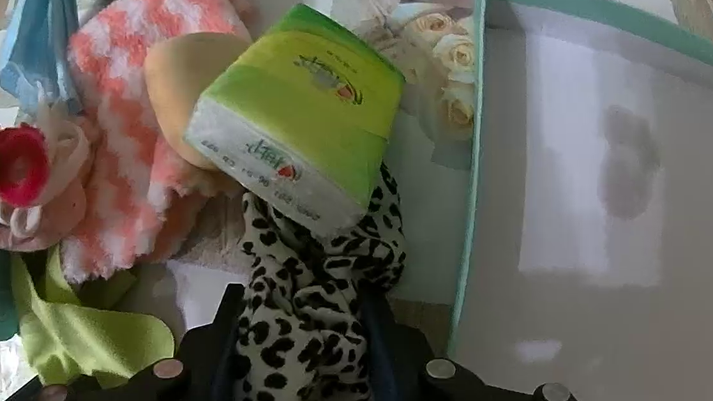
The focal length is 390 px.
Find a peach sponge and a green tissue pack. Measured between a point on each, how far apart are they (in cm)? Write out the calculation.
Peach sponge: pixel (170, 80), depth ≈ 10.8 cm
Green tissue pack: pixel (299, 112), depth ≈ 9.1 cm
Difference across the image ≈ 4.1 cm
Depth difference = 10.8 - 9.1 = 1.7 cm
Distance = sqrt(difference across the image^2 + depth difference^2) = sqrt(4.1^2 + 1.7^2) = 4.4 cm
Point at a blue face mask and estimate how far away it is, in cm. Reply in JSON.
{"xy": [43, 22], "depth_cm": 13.2}
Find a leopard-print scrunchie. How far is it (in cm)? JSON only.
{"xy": [317, 290], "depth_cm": 10.2}
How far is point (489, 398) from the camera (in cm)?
6.5
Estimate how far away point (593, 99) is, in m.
0.12
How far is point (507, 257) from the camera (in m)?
0.12
